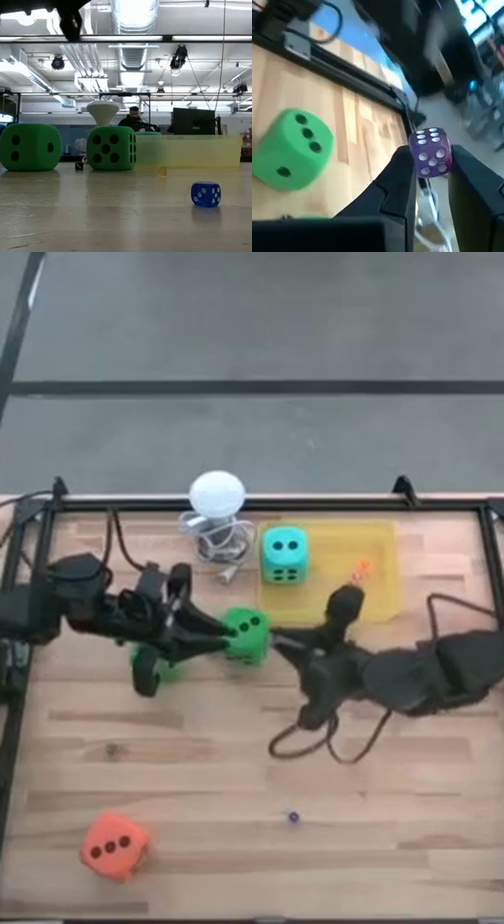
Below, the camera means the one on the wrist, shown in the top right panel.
[INFO] farther from viewpoint pixel [315, 191] vs the small purple die at [431, 152]: Pixel [315, 191]
[INFO] depth at pixel [488, 154]: 3469 mm
[INFO] lens-to-pixel [484, 124] distance: 3680 mm
[INFO] pixel [278, 91] depth from viewpoint: 504 mm
[INFO] sensor-to-pixel [441, 28] distance: 175 mm
[INFO] measured depth of pixel [474, 137]: 3605 mm
[INFO] depth of pixel [421, 218]: 479 mm
[INFO] distance pixel [421, 218] to pixel [315, 191]: 181 mm
